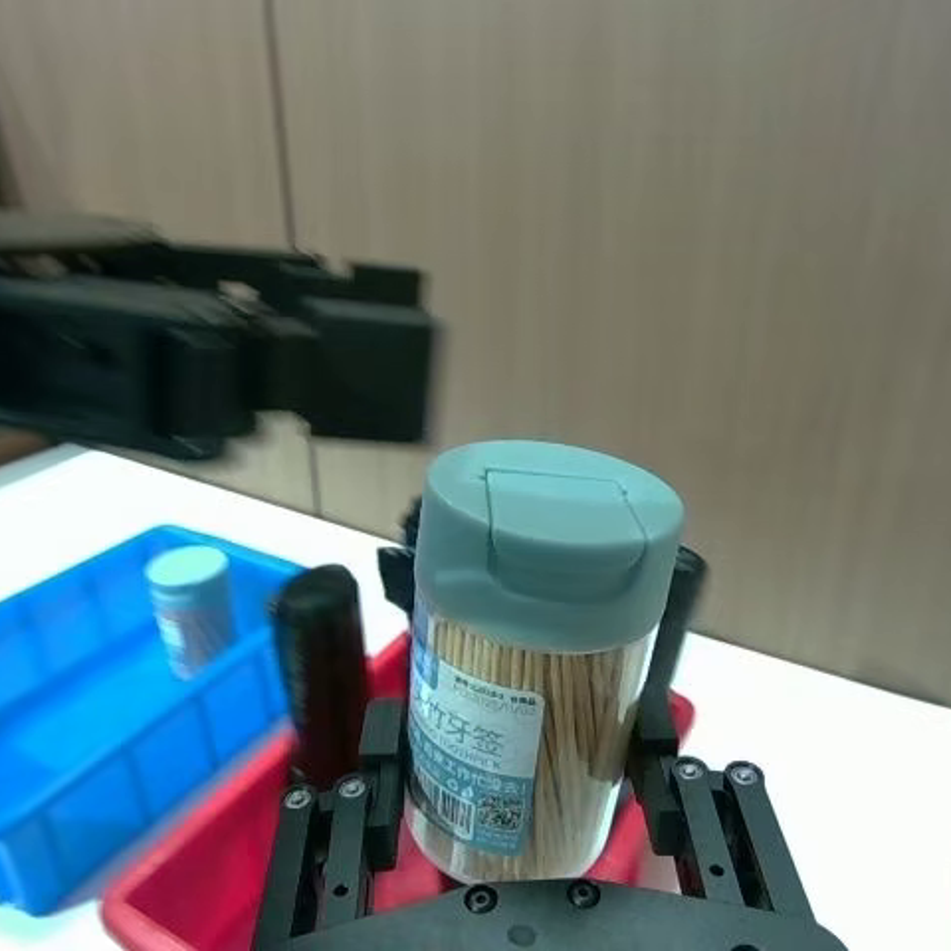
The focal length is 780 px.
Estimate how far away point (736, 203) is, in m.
0.472
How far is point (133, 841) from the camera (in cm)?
41.0
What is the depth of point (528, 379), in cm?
58.9
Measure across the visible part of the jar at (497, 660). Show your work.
Actual size ≈ 4.0 cm
Endpoints: (413, 650), (643, 679)
Apparent size = √((643 − 413)² + (679 − 650)²) = 232 px
